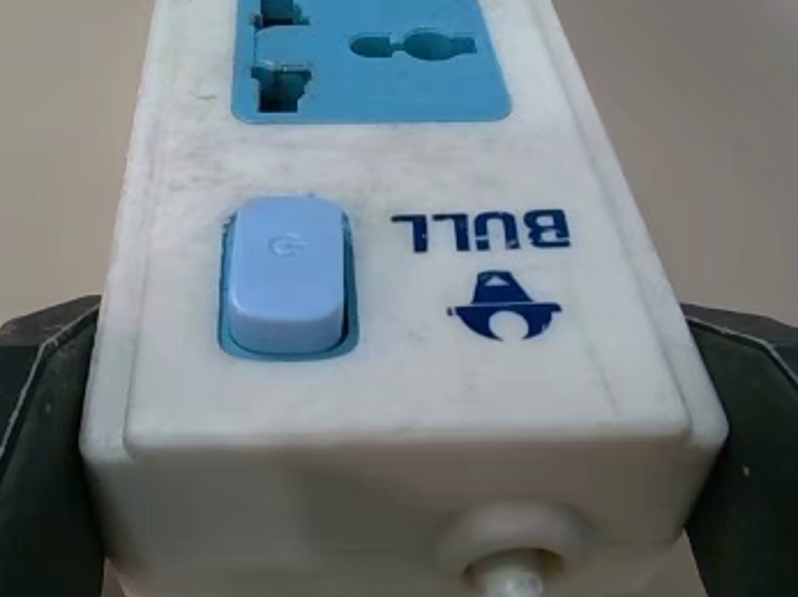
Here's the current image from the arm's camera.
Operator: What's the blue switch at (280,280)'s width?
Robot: roughly 1.1 centimetres
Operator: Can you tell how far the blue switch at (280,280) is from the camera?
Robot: roughly 7.8 centimetres
